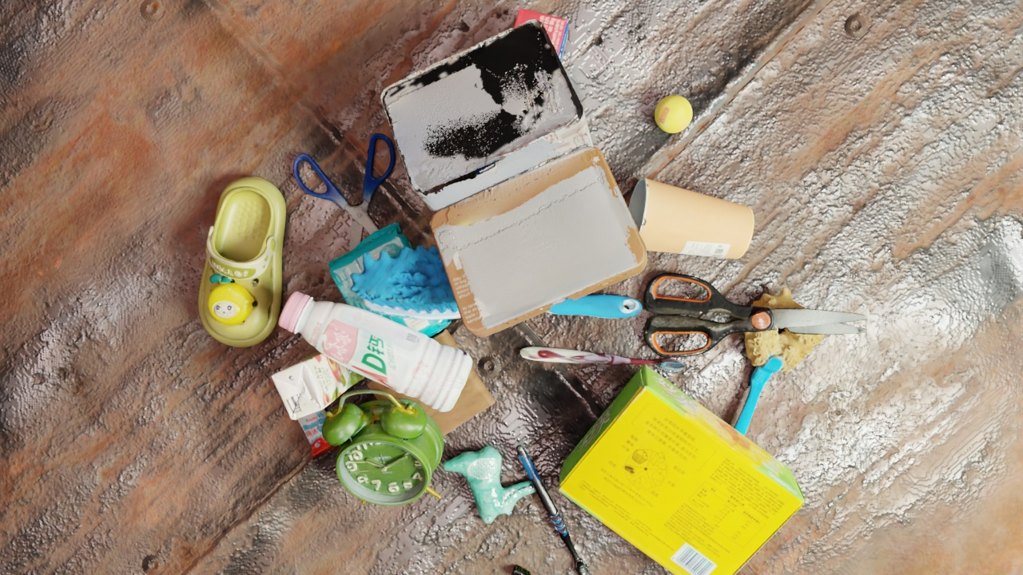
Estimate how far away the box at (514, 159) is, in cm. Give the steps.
Endpoints: (456, 53), (558, 303)
Actual span ≈ 25.4 cm
Span in the image = √((558 − 456)² + (303 − 53)²) = 270 px
Focal length ≈ 730 px
Distance from the camera = focal length × actual span ÷ span in the image = 730 × 25.4 ÷ 270 = 68.7 cm
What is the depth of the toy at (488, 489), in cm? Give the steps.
Endpoints: (464, 452), (511, 513)
Actual span ≈ 8.9 cm
Span in the image = √((511 − 464)² + (513 − 452)²) = 77 px
Distance from the camera = focal length × actual span ÷ span in the image = 730 × 8.9 ÷ 77 = 84.4 cm
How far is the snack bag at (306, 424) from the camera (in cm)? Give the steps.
Endpoints: (289, 385), (326, 452)
Actual span ≈ 8.7 cm
Span in the image = √((326 − 289)² + (452 − 385)²) = 77 px
Distance from the camera = focal length × actual span ÷ span in the image = 730 × 8.7 ÷ 77 = 82.5 cm
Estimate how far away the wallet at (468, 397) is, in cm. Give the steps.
Endpoints: (368, 387), (448, 332)
Actual span ≈ 11.0 cm
Span in the image = √((448 − 368)² + (387 − 332)²) = 97 px
Distance from the camera = focal length × actual span ÷ span in the image = 730 × 11.0 ÷ 97 = 82.8 cm
